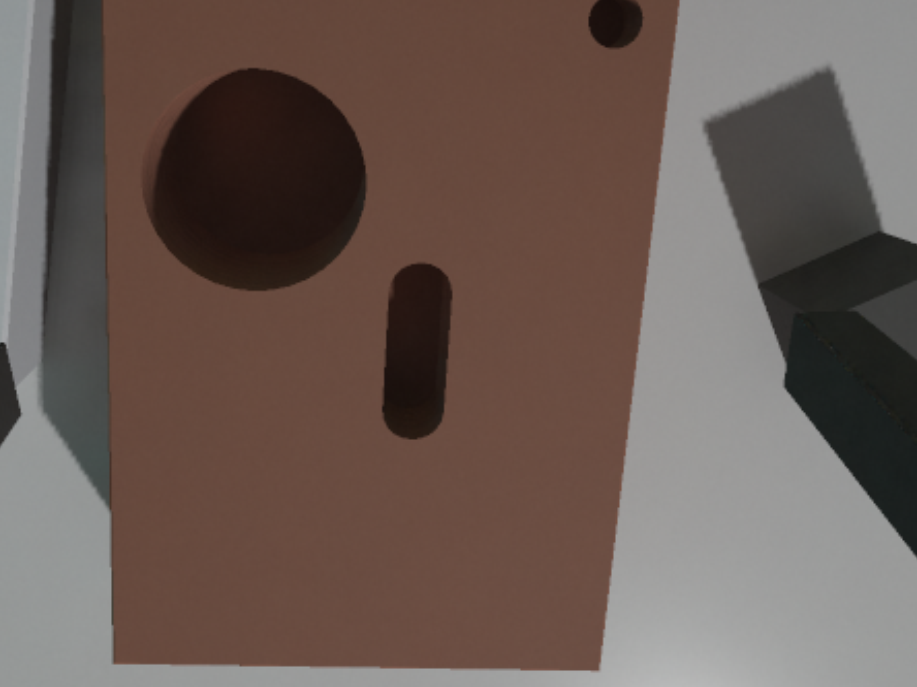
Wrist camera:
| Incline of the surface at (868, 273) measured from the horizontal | 90° |
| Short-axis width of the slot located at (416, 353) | 11mm |
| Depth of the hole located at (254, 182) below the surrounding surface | 31mm |
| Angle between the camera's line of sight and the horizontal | 71° |
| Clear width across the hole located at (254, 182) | 39mm |
